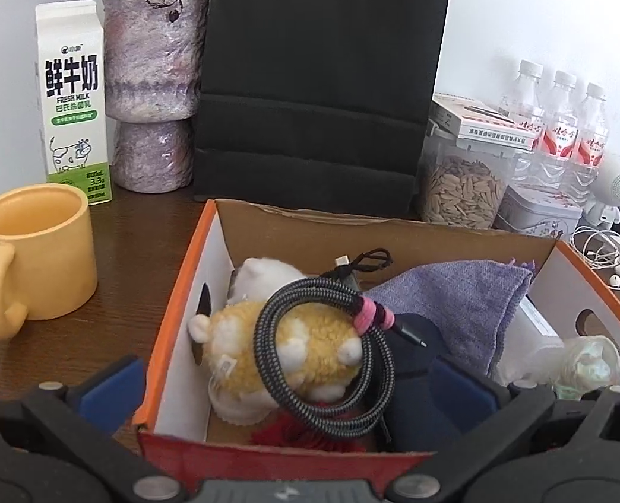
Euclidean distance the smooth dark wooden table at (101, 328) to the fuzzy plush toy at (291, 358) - 6.5 inches
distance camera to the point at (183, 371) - 8.6 inches
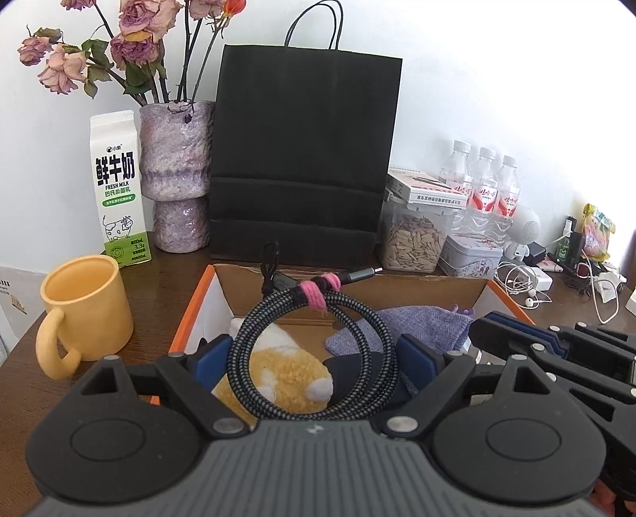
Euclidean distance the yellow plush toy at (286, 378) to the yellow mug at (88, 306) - 7.5 inches
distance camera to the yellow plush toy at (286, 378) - 7.3 inches
